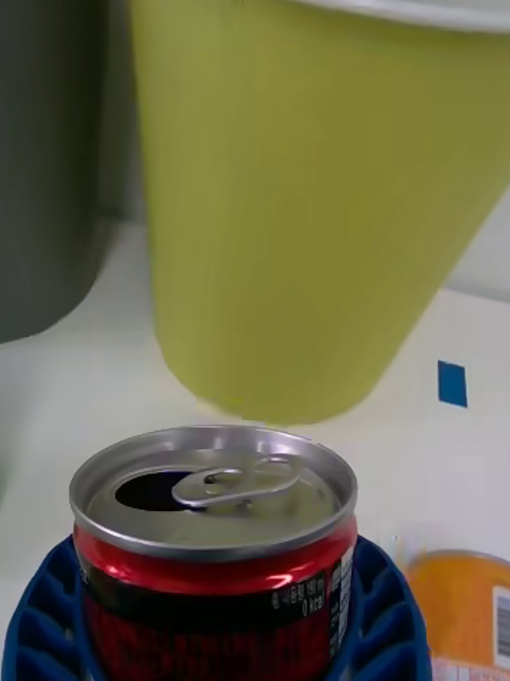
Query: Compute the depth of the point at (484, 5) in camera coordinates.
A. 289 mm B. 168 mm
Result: A. 289 mm
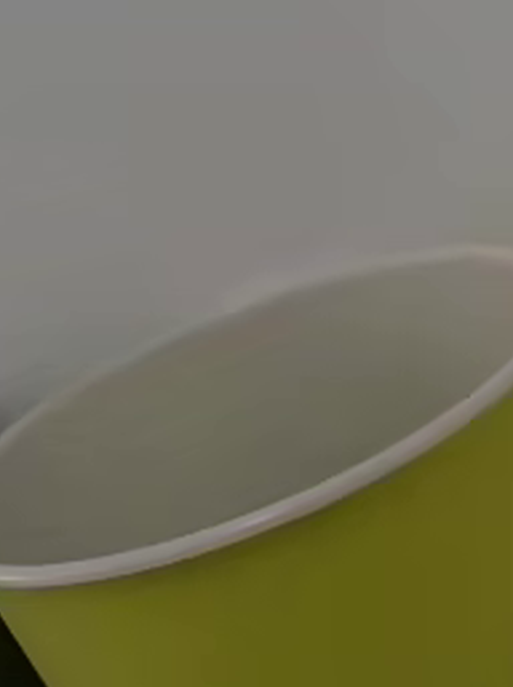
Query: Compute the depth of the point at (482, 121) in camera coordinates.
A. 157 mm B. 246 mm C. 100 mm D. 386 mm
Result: D. 386 mm
